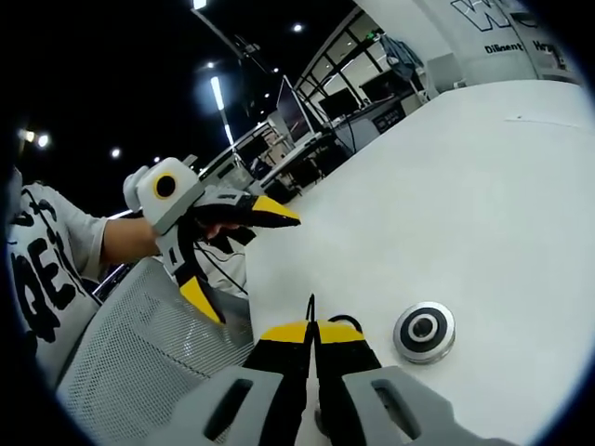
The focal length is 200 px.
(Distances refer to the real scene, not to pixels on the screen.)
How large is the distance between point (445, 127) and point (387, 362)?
48.0 cm

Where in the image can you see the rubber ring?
(311, 309)

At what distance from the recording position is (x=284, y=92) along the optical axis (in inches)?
23.84

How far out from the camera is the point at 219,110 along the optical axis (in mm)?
3071

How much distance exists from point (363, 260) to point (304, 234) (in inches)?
6.59

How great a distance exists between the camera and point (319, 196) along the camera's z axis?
1.581 feet

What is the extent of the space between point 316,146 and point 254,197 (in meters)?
0.51

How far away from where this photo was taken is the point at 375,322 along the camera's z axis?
141mm

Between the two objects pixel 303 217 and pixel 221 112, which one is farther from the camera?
pixel 221 112

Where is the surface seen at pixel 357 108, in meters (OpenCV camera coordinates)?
(0.696, -1.625, 2.250)

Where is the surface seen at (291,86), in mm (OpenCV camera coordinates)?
(-48, -464, 525)

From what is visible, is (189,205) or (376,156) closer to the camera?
(189,205)

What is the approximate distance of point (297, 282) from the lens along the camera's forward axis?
25.7 centimetres

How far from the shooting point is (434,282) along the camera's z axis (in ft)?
0.43

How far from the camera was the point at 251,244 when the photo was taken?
20.50 inches

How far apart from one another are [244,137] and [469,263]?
494.1 centimetres

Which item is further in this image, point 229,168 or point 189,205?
point 229,168

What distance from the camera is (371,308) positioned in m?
0.15
